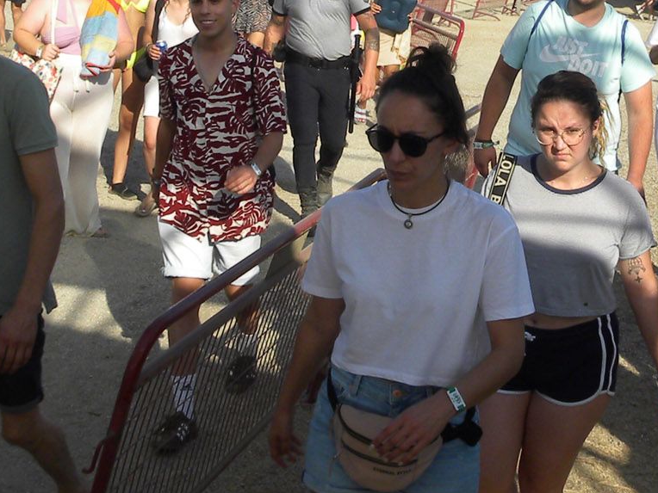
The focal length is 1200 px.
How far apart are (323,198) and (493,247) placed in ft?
16.4

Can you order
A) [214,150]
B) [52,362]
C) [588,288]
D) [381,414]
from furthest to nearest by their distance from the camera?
[52,362] → [214,150] → [588,288] → [381,414]

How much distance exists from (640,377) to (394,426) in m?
3.30

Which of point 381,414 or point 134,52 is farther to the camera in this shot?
point 134,52

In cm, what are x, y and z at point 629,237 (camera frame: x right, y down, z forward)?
(91, -2, 358)

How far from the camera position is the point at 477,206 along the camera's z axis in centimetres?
289

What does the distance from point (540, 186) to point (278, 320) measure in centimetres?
108

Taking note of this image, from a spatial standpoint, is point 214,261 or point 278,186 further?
point 278,186

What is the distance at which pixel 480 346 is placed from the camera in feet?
9.69

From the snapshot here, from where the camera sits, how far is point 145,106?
910 centimetres

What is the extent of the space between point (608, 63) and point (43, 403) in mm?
2830

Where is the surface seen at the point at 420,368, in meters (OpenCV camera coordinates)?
(0.22, 0.29, 2.90)

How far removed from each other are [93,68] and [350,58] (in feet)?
5.05

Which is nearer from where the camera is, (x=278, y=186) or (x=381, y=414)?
(x=381, y=414)

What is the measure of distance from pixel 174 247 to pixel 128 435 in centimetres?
175

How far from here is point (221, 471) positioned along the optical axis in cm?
419

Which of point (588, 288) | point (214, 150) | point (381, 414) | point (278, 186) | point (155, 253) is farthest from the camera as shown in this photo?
point (278, 186)

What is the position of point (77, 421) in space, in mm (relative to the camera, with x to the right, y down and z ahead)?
(-1046, 729, 5248)

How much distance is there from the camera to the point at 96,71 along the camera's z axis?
7287 millimetres

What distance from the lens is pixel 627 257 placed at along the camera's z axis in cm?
361

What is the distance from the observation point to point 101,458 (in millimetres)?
3146

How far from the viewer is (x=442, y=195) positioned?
2889 millimetres

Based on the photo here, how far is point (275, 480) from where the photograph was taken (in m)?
4.76
